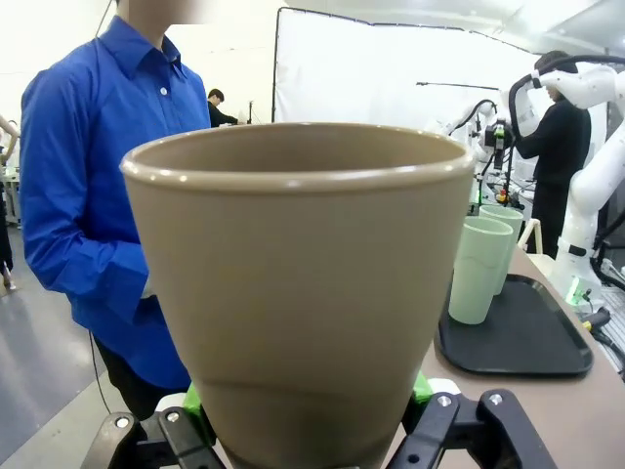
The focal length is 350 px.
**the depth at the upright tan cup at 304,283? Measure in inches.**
2.1

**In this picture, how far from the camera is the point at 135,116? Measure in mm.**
478

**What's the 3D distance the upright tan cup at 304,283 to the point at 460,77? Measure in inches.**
127.4

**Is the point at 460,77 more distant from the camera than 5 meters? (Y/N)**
N

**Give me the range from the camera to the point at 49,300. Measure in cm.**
203.7

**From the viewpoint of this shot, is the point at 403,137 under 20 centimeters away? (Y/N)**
Y

